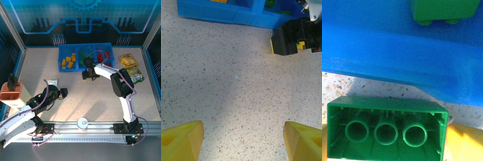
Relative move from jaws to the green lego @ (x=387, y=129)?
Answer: Left 0.2 centimeters, then up 1.0 centimeters, then back 0.9 centimeters.
